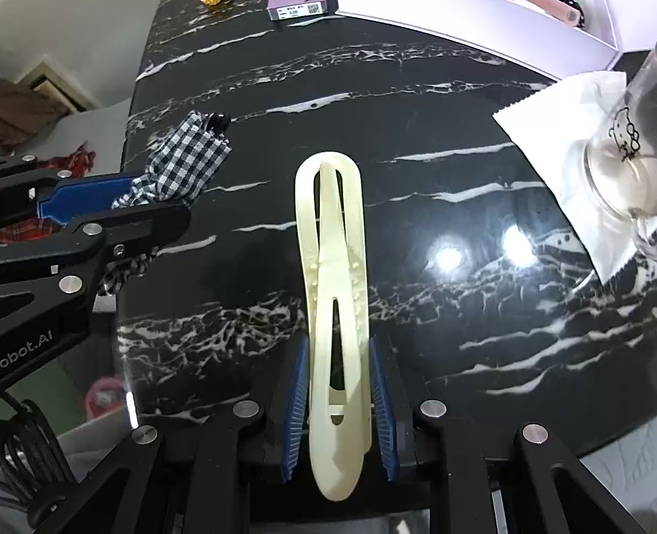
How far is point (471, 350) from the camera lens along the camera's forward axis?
172 millimetres

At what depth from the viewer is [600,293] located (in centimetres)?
16.4

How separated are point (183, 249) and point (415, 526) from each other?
0.231 m

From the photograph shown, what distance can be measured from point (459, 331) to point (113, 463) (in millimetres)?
171

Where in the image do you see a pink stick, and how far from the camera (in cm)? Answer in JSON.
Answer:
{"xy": [539, 0], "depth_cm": 15.5}

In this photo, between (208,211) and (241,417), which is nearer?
(241,417)

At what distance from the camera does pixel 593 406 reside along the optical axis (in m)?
0.152

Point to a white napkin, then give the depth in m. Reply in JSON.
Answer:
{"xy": [561, 121], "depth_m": 0.182}

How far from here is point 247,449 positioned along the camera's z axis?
0.069m

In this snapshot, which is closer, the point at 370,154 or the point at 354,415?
the point at 354,415

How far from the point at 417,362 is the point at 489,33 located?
0.768 feet

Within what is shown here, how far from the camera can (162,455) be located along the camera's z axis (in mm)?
64

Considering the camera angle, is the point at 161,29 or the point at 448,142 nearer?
the point at 448,142

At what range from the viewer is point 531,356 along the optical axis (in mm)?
166

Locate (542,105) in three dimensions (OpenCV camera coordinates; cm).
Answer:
(15.3, -11.4, 18.5)

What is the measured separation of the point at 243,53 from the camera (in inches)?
9.13

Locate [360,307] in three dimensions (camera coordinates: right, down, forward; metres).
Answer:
(0.011, 0.014, 0.114)

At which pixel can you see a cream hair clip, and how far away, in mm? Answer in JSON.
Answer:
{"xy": [333, 264], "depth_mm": 110}

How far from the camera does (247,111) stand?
0.719 feet

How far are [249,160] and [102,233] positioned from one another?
13.4 centimetres
